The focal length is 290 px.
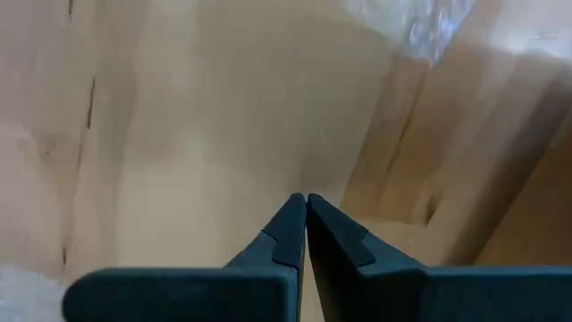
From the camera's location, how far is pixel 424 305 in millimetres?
35

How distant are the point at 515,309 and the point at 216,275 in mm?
37

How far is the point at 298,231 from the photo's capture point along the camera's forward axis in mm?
75

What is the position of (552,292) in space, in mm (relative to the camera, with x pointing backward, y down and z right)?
(-35, 16, 32)

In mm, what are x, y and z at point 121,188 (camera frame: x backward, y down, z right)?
(-106, 10, -60)

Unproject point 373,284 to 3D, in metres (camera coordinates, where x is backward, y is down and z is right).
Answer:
(-0.048, 0.020, 0.014)

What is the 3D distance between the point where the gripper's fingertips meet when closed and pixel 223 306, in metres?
0.076

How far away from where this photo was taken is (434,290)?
34 mm

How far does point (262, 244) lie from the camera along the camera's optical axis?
2.66 inches

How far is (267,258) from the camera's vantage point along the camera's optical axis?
62mm

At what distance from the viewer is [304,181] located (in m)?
0.113

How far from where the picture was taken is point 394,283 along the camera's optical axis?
40 mm

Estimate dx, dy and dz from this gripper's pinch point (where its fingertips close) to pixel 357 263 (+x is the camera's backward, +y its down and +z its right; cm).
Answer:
(5.0, 0.2, 0.4)

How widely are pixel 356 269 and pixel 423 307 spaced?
0.073 feet

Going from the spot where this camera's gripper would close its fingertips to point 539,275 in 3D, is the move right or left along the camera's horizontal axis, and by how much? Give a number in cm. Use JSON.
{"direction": "right", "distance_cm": 1.9}

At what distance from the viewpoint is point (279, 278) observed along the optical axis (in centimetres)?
3.4

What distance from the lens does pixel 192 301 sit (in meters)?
0.035

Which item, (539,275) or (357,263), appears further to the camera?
(357,263)

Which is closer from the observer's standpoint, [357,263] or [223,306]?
[223,306]

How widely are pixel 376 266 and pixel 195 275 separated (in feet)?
0.126

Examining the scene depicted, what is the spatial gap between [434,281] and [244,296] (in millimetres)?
23
